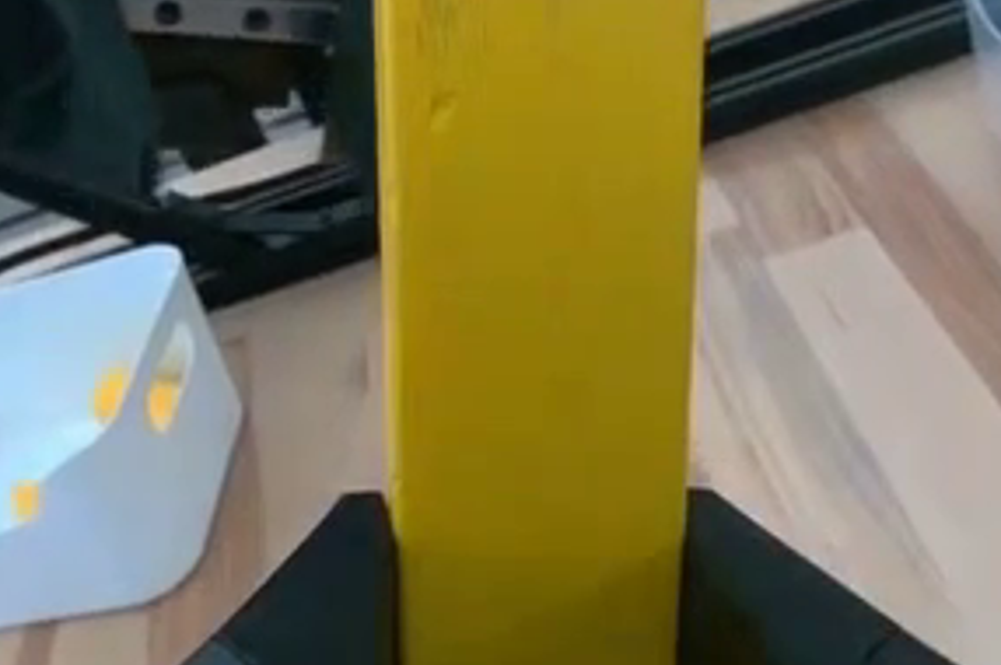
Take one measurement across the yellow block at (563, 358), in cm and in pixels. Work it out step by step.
Actual span ≈ 2.4 cm
Edge pixels: (390, 358), (687, 358)
Span in pixels = 687 − 390 = 297 px
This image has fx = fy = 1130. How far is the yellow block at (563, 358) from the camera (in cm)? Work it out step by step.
Depth = focal length × actual span / span in pixels = 1130 × 2.4 / 297 = 9.1 cm
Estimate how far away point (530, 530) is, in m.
0.093
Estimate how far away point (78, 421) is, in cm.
53.7
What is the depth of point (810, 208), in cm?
48.9
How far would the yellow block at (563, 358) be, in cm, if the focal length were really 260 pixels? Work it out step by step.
Depth = focal length × actual span / span in pixels = 260 × 2.4 / 297 = 2.1 cm
